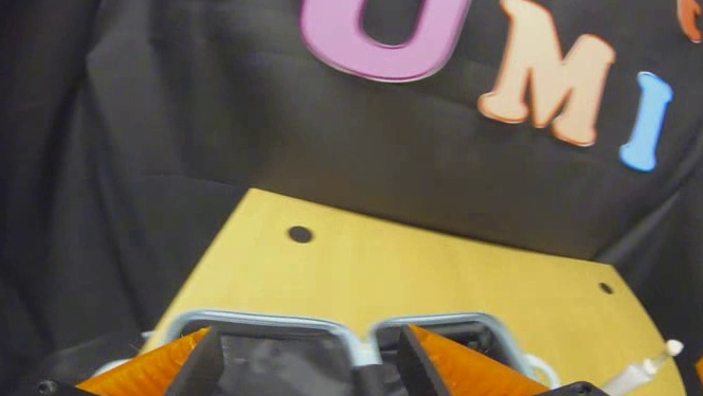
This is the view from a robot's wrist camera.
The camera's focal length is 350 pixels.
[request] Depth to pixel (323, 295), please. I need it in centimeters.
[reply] Roughly 49.0 centimeters from the viewpoint.
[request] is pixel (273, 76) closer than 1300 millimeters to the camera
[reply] Yes.
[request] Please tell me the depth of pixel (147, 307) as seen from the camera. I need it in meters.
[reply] Maybe 0.837 meters.
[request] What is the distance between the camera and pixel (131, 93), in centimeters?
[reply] 55.0 centimeters.
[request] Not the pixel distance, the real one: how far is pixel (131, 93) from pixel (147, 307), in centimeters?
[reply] That's roughly 70.6 centimeters.
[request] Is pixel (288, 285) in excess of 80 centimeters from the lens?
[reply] No.
